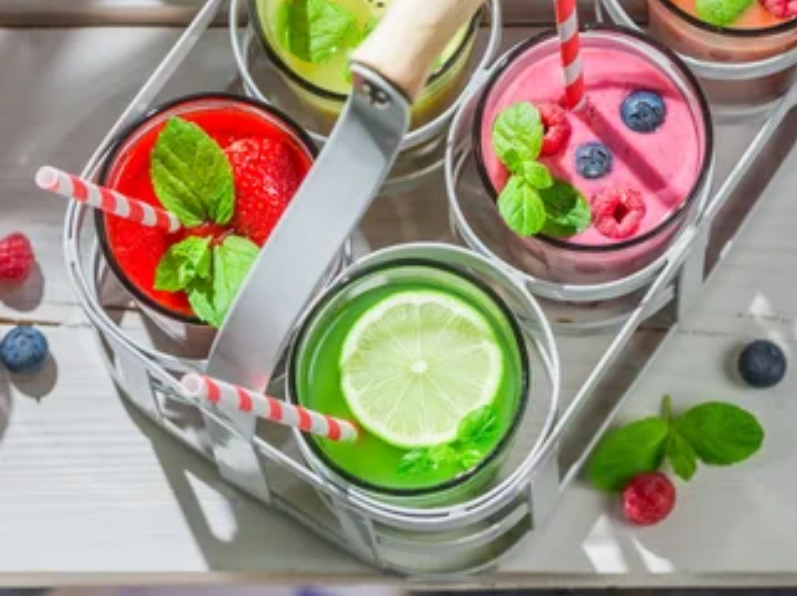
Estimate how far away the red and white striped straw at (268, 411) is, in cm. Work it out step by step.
Opposite edges: (181, 382), (358, 438)
Real size: about 5.3 cm
Size in the image = sqrt((358 - 181)^2 + (438 - 382)^2) = 186 px
Focal length: about 3750 px
Distance = focal length * real size / size in the image = 3750 * 5.3 / 186 = 106.9 cm
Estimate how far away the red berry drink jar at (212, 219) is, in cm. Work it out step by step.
Opposite edges: (276, 111), (155, 319)
Real size: about 7.4 cm
Size in the image = sqrt((276 - 155)^2 + (319 - 111)^2) = 241 px
Distance = focal length * real size / size in the image = 3750 * 7.4 / 241 = 115.1 cm
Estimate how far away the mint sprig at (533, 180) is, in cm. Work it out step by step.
Opposite edges: (501, 111), (567, 239)
Real size: about 4.4 cm
Size in the image = sqrt((567 - 501)^2 + (239 - 111)^2) = 144 px
Distance = focal length * real size / size in the image = 3750 * 4.4 / 144 = 114.6 cm
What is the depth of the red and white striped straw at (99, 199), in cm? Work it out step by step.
Opposite edges: (35, 174), (180, 228)
Real size: about 4.6 cm
Size in the image = sqrt((180 - 35)^2 + (228 - 174)^2) = 155 px
Distance = focal length * real size / size in the image = 3750 * 4.6 / 155 = 111.3 cm
